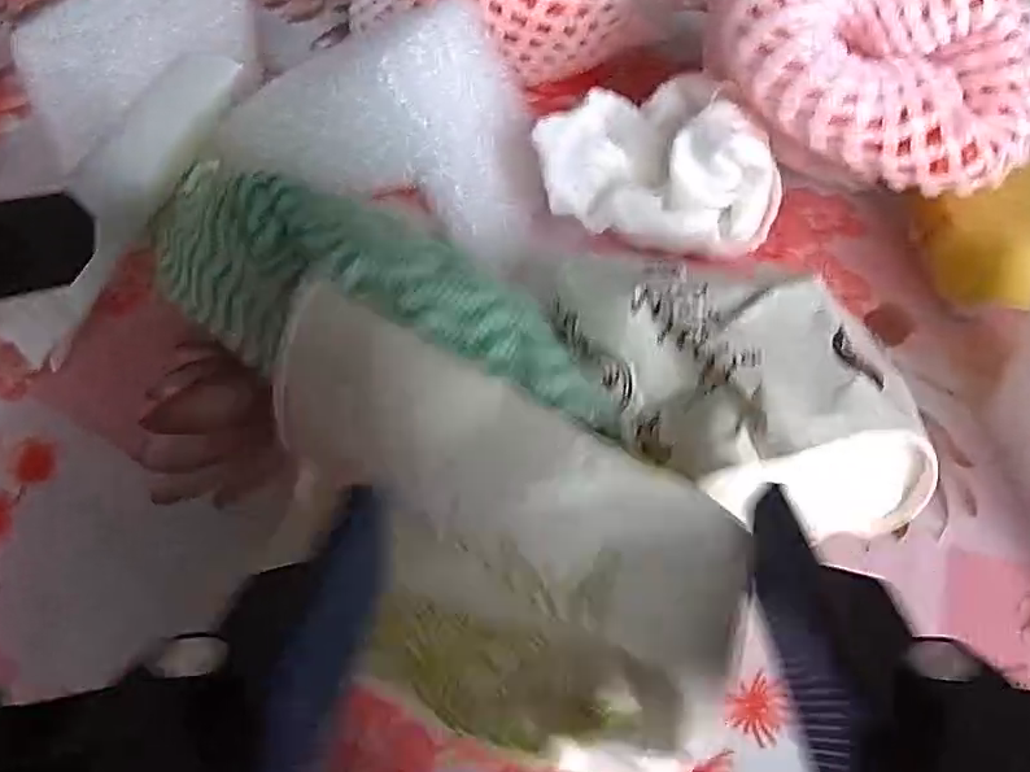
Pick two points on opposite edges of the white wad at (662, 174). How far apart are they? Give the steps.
Real size ≈ 6.0 cm
Edges: (546, 195), (773, 155)
Size in pixels = √((773 - 546)² + (195 - 155)²) = 230 px
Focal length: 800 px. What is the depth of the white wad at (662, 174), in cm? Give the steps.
Distance = focal length × real size / size in pixels = 800 × 6.0 / 230 = 20.9 cm
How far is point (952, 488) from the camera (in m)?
0.176
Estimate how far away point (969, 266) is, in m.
0.206
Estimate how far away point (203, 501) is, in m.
0.164
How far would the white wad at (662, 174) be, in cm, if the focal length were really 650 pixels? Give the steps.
Distance = focal length × real size / size in pixels = 650 × 6.0 / 230 = 17.0 cm
